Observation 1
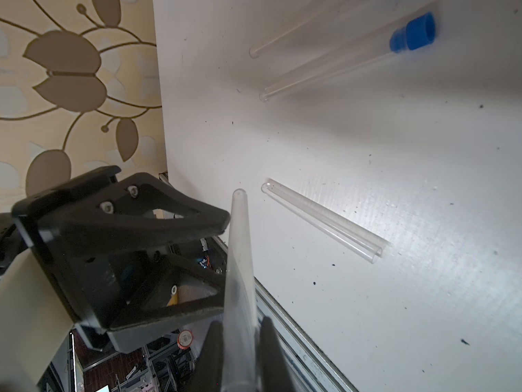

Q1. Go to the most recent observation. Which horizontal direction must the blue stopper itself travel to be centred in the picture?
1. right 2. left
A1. 2

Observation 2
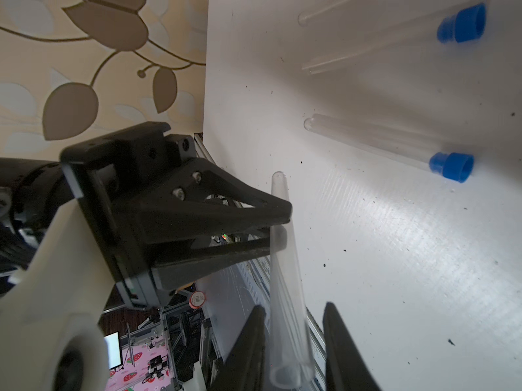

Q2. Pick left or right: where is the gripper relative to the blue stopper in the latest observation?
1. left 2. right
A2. 1

